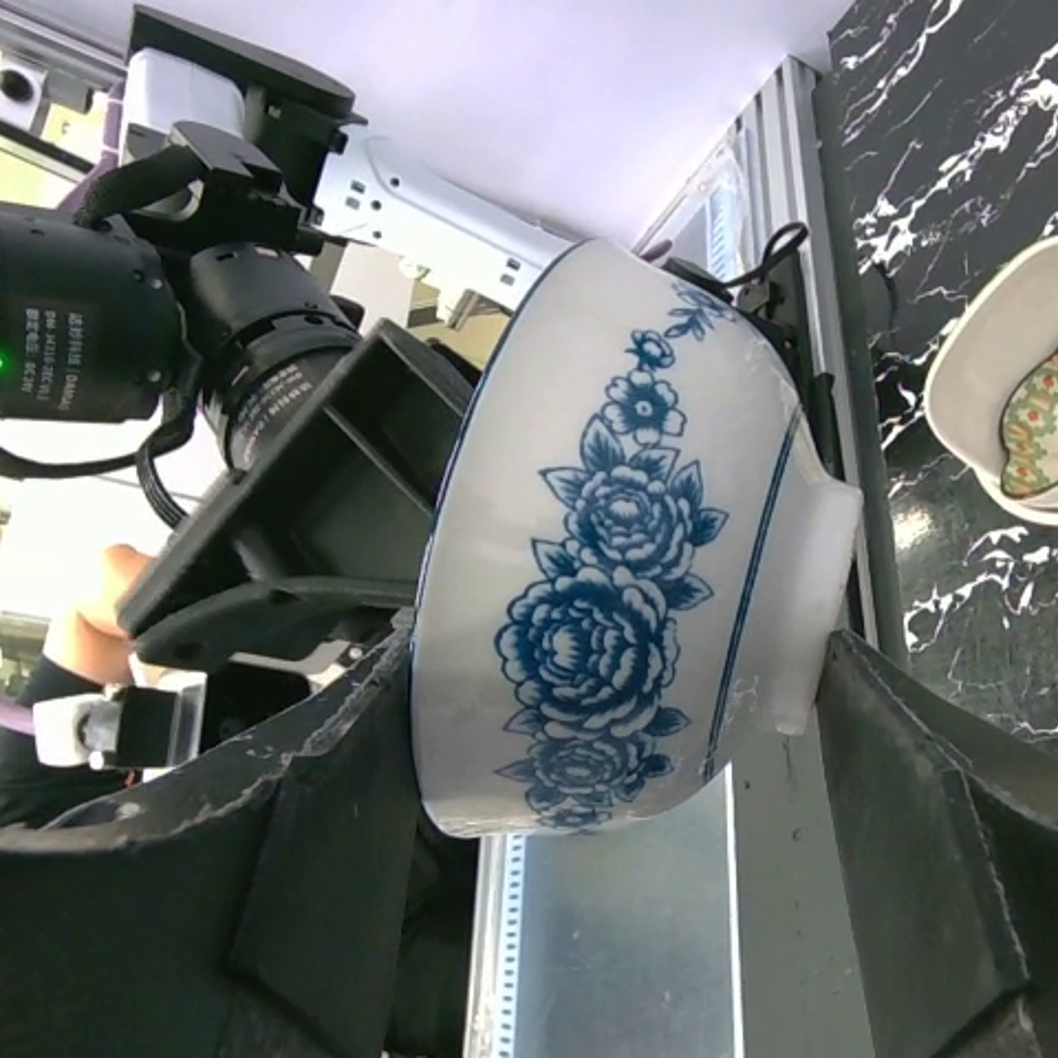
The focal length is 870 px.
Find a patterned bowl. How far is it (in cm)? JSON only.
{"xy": [638, 560], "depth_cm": 12.2}
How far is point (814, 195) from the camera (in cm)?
66.2
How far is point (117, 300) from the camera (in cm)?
23.9
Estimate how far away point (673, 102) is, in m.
0.79
